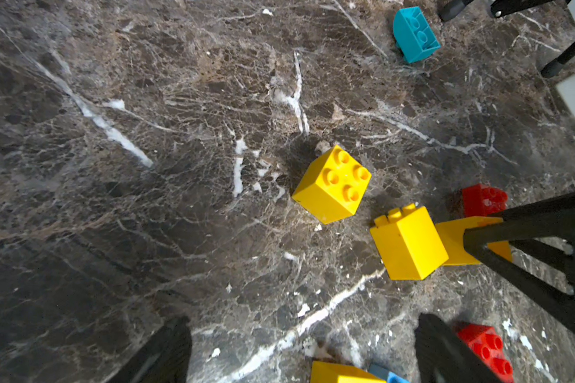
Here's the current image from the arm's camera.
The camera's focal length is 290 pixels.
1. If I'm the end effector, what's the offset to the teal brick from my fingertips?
Right by 11.9 centimeters; up by 6.2 centimeters; forward by 25.9 centimeters
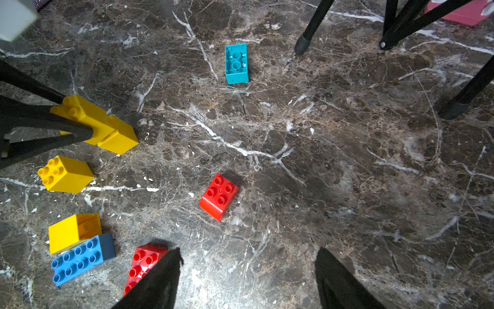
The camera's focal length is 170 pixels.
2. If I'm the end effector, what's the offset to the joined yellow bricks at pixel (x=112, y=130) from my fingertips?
Left by 16.7 centimeters; up by 2.0 centimeters; forward by 14.5 centimeters
